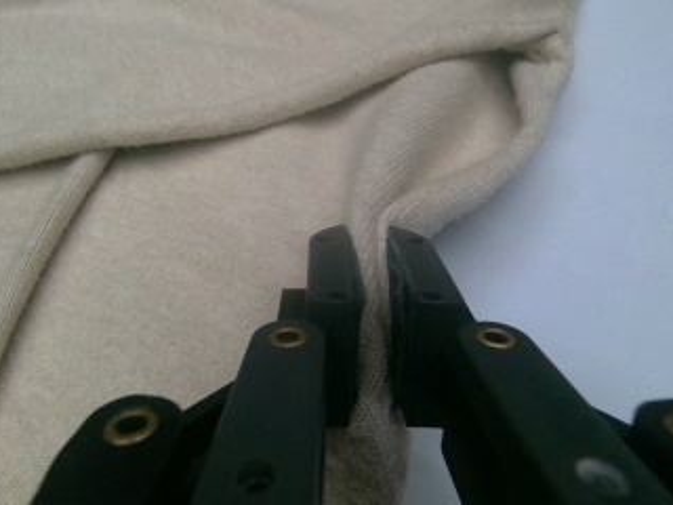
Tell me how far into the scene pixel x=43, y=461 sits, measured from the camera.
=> 89 millimetres
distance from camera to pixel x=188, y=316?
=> 114 millimetres
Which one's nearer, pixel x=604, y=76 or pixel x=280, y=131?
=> pixel x=280, y=131
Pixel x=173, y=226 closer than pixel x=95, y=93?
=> yes
